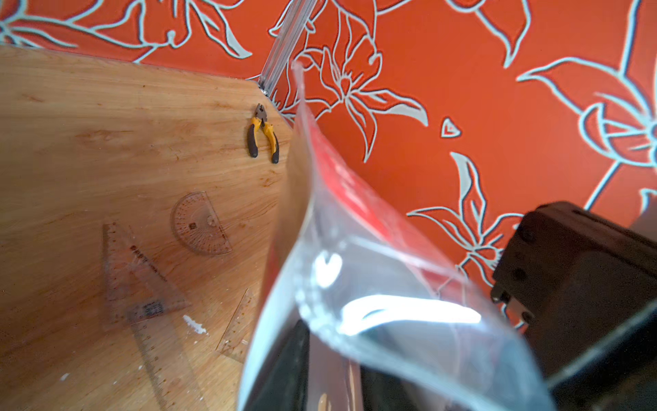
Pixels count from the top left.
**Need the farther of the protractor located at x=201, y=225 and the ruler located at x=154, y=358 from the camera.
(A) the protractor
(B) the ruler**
(A) the protractor

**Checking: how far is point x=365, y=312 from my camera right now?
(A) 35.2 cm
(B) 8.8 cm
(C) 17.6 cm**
(B) 8.8 cm

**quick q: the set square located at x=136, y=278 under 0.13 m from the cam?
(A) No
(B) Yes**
(A) No

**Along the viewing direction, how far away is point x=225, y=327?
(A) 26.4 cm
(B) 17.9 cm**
(A) 26.4 cm

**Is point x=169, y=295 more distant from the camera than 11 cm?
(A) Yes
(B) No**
(A) Yes

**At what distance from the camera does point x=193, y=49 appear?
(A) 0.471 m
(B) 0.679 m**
(A) 0.471 m

